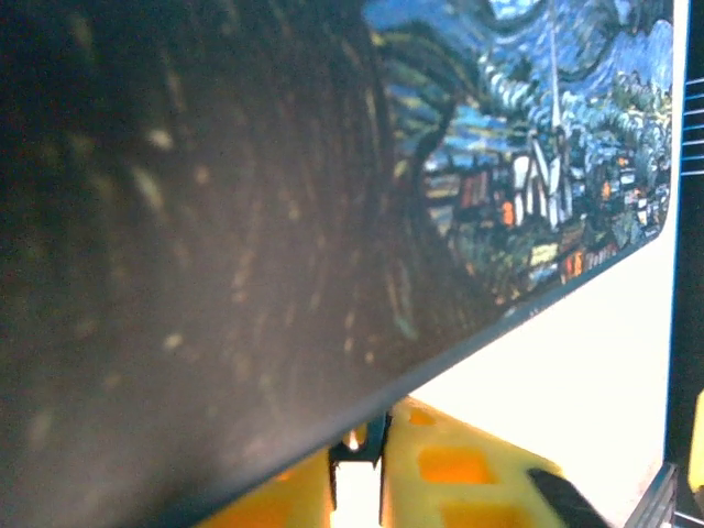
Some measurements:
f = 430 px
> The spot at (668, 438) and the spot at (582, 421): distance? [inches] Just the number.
14.2
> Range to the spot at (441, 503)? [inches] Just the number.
2.1
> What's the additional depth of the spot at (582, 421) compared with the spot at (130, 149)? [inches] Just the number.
10.4
